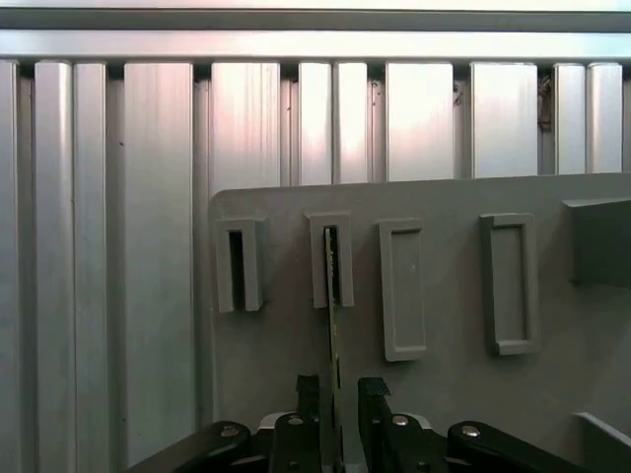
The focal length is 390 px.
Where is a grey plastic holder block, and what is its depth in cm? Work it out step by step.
Position in the image: (248, 231)
Endpoints: (217, 265), (261, 265)
Size in pixels = 261 − 217 = 44 px
Physical size ≈ 1.7 cm
Depth = focal length × physical size ÷ size in pixels = 390 × 1.7 ÷ 44 = 15.1 cm
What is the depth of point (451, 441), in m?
0.103
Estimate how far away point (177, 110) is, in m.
0.177
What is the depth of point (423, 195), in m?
0.170
